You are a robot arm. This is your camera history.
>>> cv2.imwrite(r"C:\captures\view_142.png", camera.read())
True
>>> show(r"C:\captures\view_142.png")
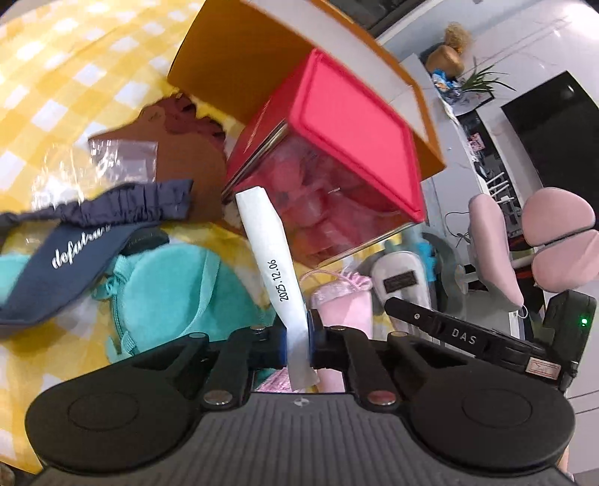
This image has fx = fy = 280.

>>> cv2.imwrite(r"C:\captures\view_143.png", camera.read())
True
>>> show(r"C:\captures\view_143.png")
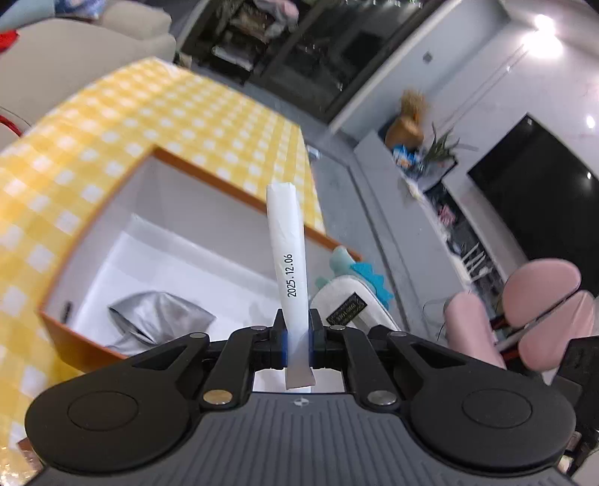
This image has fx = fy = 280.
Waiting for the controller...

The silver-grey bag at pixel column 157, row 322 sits 0.238 m from the camera.
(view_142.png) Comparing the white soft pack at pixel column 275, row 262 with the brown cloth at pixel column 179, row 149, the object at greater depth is the brown cloth.
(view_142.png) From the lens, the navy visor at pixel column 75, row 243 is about 0.125 m away.
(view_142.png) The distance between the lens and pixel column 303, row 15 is 0.293 m.
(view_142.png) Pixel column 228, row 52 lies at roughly 0.186 m from the camera.
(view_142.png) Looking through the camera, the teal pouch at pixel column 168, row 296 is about 0.145 m away.
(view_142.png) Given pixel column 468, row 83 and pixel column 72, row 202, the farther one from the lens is pixel column 468, row 83.
